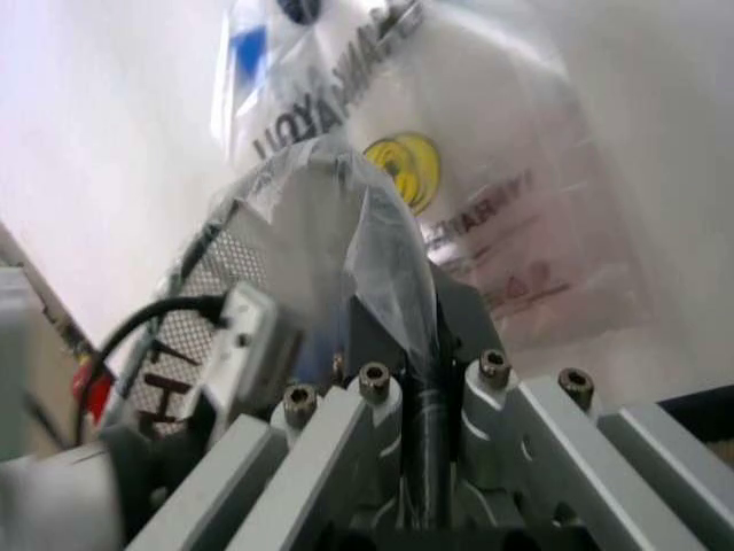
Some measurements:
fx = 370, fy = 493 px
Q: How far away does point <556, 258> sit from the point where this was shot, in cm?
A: 30.5 cm
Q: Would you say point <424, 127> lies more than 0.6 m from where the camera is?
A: no
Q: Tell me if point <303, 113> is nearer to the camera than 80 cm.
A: yes
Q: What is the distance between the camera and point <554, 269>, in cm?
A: 31.0 cm
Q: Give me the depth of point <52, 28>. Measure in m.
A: 0.510 m
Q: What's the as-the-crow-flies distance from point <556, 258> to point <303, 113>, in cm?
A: 26.7 cm
